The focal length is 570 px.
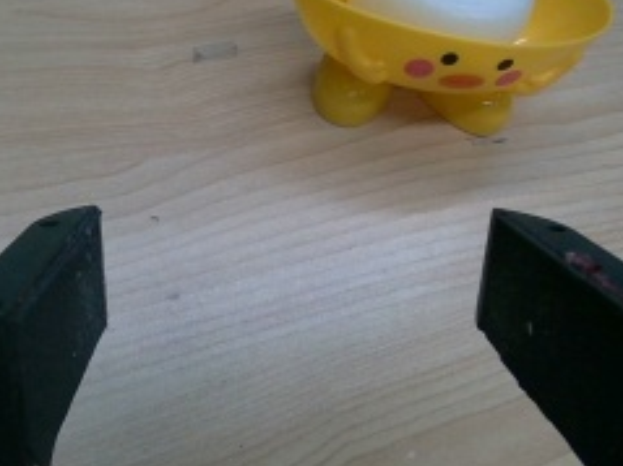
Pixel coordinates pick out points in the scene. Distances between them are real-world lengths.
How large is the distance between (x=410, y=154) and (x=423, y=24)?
0.190ft

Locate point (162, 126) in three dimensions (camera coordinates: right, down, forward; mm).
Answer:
(-59, -42, 217)

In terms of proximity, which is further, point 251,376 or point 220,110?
point 220,110

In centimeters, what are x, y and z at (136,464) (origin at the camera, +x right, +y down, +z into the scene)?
(-4.8, 6.4, 15.2)

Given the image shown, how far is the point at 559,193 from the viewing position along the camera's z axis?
25.0cm

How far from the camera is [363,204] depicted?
0.221 metres

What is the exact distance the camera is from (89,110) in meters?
0.211

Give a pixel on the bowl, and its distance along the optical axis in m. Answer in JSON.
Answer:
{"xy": [470, 45], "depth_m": 0.197}

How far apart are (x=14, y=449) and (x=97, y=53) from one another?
0.660ft

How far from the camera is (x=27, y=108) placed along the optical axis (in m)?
0.205

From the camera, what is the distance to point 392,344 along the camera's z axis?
192 millimetres

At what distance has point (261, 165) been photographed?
0.219m

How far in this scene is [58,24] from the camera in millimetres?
232

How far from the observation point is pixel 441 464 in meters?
0.176

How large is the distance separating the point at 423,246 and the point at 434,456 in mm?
75

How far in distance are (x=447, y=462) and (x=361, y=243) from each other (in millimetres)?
76

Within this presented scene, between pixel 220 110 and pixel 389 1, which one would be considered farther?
pixel 220 110

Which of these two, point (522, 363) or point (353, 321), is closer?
point (522, 363)
